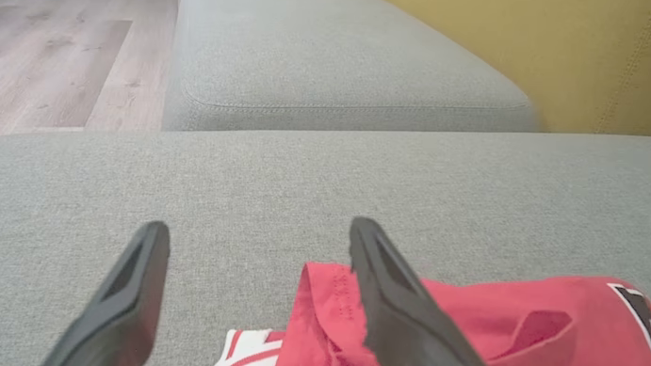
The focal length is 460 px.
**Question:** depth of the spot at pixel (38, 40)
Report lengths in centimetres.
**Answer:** 177.0

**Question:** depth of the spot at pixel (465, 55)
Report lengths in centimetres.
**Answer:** 84.8

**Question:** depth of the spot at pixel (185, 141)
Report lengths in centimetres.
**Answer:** 43.4

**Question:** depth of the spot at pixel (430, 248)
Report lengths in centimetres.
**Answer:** 31.4

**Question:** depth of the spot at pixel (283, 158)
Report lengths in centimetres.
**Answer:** 41.1

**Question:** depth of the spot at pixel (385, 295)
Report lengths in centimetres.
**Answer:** 8.4

